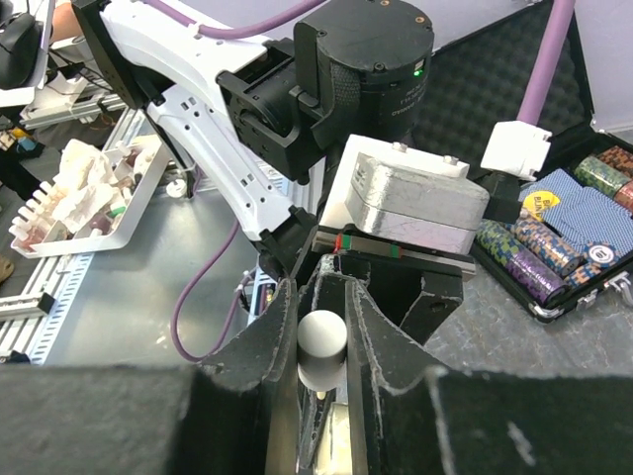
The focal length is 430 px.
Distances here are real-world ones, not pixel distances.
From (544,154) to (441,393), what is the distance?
0.460ft

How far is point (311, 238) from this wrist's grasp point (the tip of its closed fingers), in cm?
5.6

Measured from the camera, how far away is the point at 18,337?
0.728 meters

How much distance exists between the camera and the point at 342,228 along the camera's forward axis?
19.7 cm

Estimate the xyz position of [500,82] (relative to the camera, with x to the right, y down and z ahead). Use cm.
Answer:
(26.8, -22.5, 61.1)

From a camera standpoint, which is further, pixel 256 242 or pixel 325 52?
pixel 256 242

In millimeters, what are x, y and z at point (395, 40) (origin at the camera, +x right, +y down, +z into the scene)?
(36, -91, 196)

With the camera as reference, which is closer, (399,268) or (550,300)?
(399,268)

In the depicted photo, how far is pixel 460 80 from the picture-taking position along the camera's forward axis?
1.945ft

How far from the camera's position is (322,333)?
12.5 cm

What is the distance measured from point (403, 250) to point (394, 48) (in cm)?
9.2

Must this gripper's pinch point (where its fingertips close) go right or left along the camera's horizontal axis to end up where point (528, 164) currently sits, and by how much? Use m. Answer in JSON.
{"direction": "right", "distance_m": 0.071}

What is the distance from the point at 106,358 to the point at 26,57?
431 mm

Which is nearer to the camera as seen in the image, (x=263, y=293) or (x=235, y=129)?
(x=235, y=129)

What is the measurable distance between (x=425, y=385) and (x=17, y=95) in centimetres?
68.6

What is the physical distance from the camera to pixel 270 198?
0.514 m

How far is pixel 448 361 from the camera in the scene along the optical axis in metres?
0.517

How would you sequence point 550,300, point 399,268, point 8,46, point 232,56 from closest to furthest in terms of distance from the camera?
point 399,268 → point 232,56 → point 550,300 → point 8,46

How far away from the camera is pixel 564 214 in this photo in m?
0.575

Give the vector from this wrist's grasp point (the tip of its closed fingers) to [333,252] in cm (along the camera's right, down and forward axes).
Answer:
(0.5, -1.0, 4.1)

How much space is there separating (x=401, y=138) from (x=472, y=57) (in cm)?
44.2

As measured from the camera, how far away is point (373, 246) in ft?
0.629

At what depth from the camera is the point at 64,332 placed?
71.0 cm

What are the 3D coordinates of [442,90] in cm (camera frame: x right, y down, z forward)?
(17.6, -20.5, 59.0)

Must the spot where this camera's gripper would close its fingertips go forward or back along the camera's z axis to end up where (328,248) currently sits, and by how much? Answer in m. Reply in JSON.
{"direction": "forward", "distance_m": 0.047}

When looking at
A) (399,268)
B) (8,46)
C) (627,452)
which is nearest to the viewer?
(627,452)

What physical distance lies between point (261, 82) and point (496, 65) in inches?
17.72
